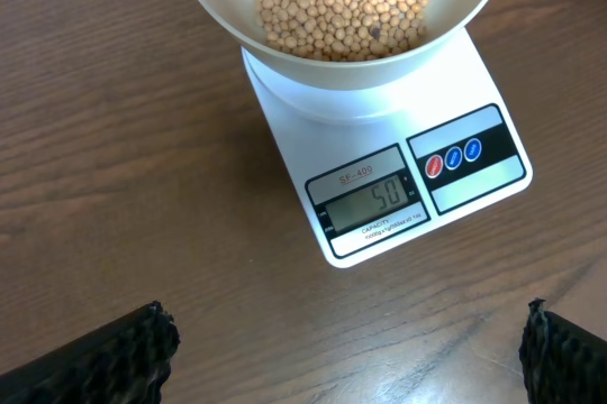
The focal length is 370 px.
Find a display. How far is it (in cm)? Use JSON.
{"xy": [382, 196], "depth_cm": 24.1}
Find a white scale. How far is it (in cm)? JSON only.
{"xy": [405, 153], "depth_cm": 24.3}
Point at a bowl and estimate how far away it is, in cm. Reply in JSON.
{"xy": [354, 79], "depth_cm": 18.1}
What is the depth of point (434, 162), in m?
0.244
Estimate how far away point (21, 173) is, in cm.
25.6
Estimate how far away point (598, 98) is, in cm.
27.3
